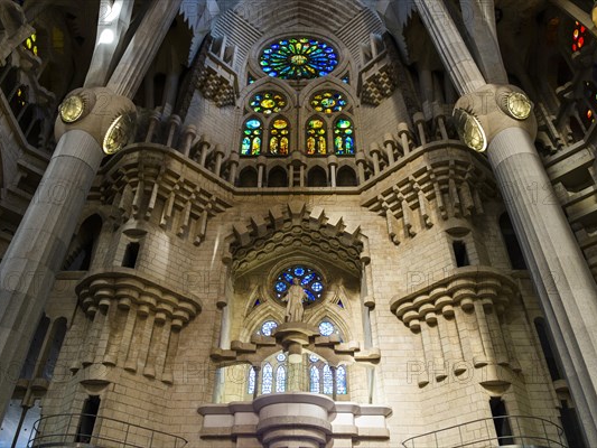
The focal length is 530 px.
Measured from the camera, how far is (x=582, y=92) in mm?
13980

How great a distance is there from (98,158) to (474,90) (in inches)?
307

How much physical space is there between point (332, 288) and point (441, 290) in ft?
15.0

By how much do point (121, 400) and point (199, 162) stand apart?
7.05 m

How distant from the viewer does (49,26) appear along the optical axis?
15540 mm

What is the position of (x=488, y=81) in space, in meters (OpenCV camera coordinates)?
(4.08, -3.06, 11.36)

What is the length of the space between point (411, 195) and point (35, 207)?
8.98m

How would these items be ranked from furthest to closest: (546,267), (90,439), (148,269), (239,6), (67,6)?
(239,6), (67,6), (148,269), (90,439), (546,267)

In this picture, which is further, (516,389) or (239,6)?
(239,6)

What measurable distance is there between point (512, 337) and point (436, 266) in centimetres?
225

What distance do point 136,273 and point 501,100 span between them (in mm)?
8516

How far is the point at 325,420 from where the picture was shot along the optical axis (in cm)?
1063

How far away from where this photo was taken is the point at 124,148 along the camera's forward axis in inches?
554

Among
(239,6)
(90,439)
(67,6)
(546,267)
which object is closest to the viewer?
(546,267)

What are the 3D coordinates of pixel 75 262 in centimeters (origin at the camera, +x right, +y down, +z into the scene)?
(-624, 108, 1470)

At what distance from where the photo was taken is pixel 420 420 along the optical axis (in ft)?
36.0

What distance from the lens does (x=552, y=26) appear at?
612 inches

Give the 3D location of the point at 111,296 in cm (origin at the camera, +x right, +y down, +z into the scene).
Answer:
(-416, 161, 1170)

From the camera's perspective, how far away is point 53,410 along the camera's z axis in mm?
10824

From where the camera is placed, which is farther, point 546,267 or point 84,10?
point 84,10

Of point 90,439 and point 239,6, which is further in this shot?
point 239,6

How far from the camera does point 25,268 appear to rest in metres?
8.38

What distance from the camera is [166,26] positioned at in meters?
13.8
